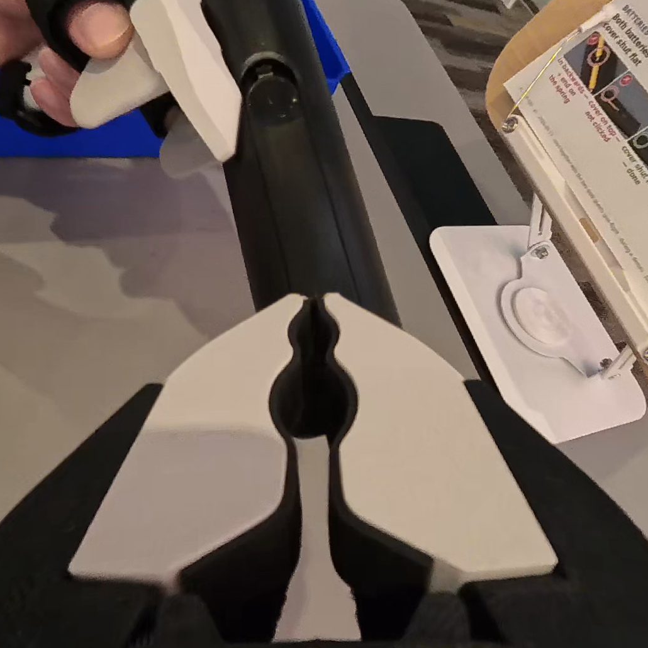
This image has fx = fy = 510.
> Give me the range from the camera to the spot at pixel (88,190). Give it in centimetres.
The camera is separated from the spot at pixel (88,190) by 38.4 cm.
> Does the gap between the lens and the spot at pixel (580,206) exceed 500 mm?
Nope
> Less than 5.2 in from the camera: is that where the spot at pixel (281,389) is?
Yep
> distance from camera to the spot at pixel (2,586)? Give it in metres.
Seen from the camera, the spot at pixel (2,586) lies at a depth of 0.062 m.
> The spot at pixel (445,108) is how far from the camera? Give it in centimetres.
Seen from the camera, the spot at pixel (445,108) lies at a depth of 63.7 cm.
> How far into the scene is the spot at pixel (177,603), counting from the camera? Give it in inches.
The spot at pixel (177,603) has a depth from the camera of 2.3 in.
